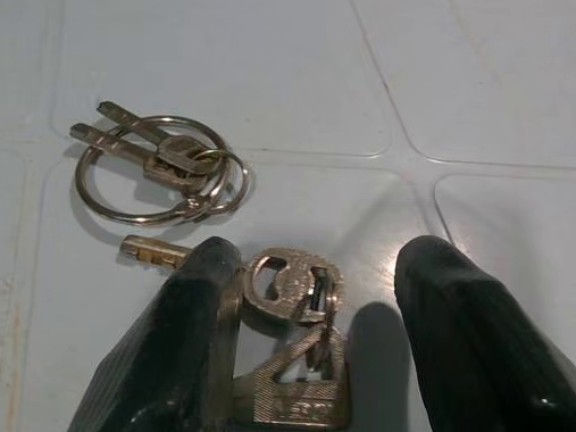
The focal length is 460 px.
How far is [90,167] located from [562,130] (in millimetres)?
159

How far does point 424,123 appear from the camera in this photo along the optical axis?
0.16 meters

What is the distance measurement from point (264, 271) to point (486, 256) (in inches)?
2.51

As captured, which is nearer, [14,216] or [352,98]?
[14,216]

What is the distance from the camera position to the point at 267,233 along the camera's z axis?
4.82 inches

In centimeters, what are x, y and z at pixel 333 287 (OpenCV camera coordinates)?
(1.1, 1.7, 10.7)

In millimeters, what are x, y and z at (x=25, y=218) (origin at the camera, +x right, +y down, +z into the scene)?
(-65, 1, 114)

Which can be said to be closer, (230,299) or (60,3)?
(230,299)

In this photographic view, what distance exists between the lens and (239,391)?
9.1cm

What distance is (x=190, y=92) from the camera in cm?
14.7

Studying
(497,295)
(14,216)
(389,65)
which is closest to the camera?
(497,295)

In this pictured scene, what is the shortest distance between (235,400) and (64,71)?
0.376 ft

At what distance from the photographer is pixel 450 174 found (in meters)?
0.14

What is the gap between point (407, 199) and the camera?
5.39 inches

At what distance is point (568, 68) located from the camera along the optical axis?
7.49 inches

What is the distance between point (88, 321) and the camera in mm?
100

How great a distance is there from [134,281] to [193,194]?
0.03 metres
